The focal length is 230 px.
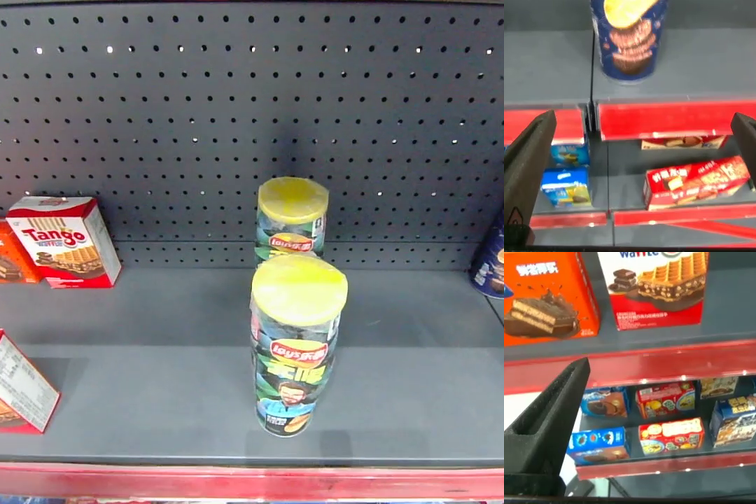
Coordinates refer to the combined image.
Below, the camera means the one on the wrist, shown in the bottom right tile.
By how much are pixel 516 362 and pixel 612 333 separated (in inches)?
4.22

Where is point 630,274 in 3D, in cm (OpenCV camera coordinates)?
(0.1, -9.2, 20.7)

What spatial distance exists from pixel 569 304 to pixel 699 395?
1.579ft

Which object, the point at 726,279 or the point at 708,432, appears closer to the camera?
the point at 726,279

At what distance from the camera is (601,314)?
28.7 cm

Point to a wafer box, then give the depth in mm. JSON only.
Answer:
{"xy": [656, 283], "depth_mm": 214}

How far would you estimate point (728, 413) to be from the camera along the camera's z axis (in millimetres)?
441

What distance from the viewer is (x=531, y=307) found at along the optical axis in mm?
236

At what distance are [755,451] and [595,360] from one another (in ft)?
1.602

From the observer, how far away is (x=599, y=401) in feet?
1.981

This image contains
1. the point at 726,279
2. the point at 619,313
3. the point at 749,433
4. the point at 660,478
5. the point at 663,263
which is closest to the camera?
the point at 663,263

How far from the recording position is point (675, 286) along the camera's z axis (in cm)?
21.6

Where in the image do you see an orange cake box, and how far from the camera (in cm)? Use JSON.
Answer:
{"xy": [512, 300], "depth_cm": 23.1}

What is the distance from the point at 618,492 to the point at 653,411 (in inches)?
18.65

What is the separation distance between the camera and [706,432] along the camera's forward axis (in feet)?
1.885

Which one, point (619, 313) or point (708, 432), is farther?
point (708, 432)

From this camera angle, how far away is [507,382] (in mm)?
281

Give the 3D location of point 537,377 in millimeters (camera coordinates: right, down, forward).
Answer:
(-101, 0, 273)

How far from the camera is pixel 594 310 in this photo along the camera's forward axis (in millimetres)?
254
